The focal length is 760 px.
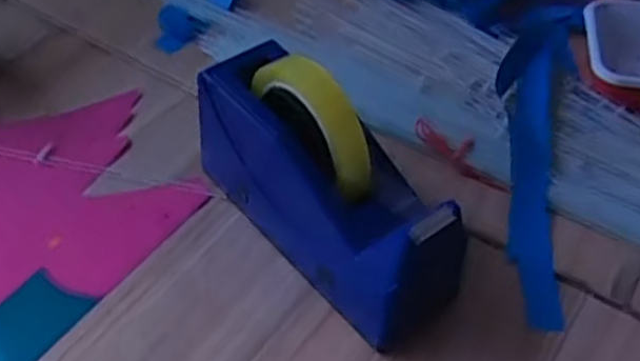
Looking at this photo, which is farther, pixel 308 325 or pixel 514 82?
pixel 514 82

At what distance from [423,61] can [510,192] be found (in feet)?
0.535

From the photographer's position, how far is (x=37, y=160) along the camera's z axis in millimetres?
578

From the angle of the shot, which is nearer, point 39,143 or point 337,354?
point 337,354

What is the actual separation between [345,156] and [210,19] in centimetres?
29.7

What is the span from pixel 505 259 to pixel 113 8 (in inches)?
16.41

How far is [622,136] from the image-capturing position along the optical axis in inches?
24.55

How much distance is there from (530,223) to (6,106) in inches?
16.63

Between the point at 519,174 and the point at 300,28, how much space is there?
0.275 meters

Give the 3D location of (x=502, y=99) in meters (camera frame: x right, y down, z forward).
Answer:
(0.156, -0.069, 0.650)

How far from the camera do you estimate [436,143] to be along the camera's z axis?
1.982 feet

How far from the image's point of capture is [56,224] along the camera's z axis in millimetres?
526

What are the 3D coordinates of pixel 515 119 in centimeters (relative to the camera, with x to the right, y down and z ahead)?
(16.0, -5.0, 62.3)

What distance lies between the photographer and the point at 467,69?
0.680 meters

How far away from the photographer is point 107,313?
0.482m

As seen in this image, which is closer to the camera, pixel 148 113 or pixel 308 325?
pixel 308 325

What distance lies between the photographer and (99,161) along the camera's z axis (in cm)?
58.0

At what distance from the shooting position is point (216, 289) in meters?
0.497

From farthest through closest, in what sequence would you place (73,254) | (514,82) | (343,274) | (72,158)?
(514,82), (72,158), (73,254), (343,274)

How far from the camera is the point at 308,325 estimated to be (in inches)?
19.56

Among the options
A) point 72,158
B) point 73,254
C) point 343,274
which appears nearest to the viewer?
point 343,274

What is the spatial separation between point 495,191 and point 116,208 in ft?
0.917

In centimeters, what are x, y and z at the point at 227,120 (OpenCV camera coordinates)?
(-6.1, -4.0, 50.4)
